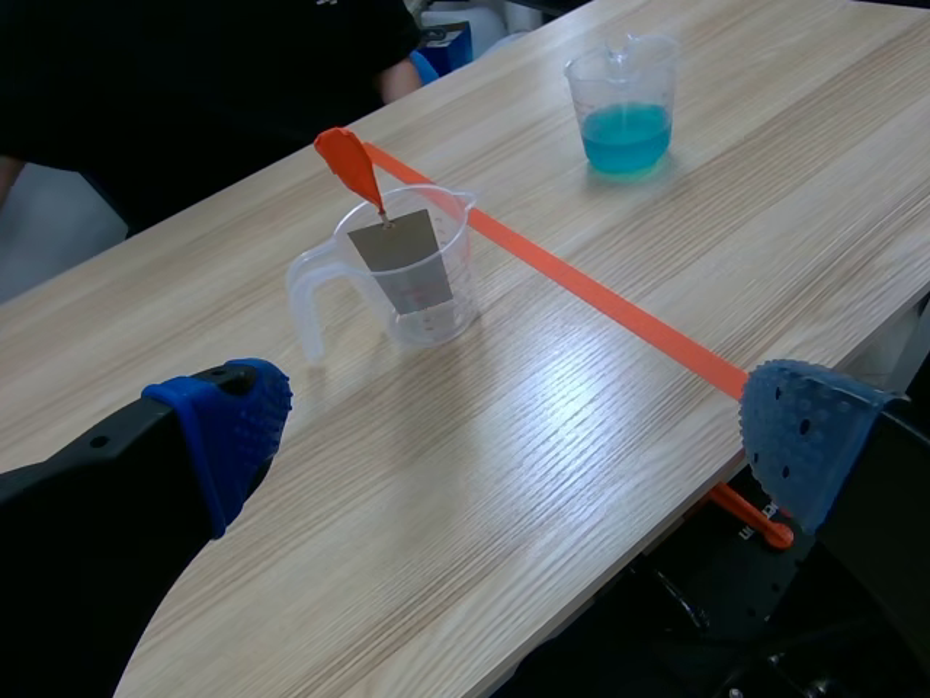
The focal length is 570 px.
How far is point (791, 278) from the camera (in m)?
0.383
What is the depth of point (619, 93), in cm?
45.3
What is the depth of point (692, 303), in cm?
38.8
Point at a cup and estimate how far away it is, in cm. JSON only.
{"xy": [621, 87], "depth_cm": 44.9}
